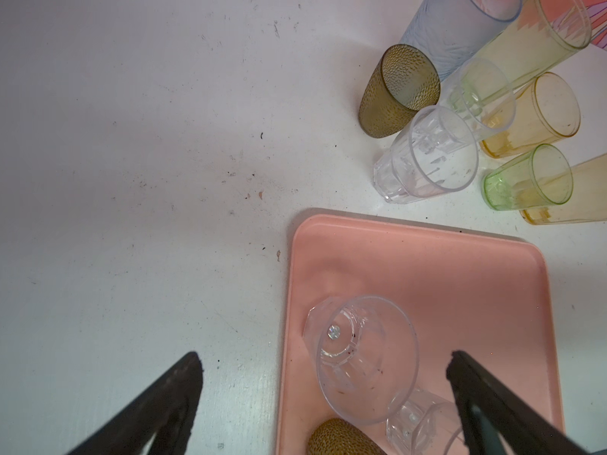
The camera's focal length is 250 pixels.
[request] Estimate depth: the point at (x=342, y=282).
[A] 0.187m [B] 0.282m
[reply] [B] 0.282m
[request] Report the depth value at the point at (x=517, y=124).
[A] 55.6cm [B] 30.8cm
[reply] [B] 30.8cm
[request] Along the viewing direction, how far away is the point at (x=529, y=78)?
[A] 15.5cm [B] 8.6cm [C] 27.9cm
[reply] [C] 27.9cm
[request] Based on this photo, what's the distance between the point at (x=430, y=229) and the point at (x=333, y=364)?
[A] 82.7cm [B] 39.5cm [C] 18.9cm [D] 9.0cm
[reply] [C] 18.9cm
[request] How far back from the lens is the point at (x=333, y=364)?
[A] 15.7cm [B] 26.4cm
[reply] [B] 26.4cm
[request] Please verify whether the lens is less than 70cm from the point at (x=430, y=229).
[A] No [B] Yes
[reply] [B] Yes
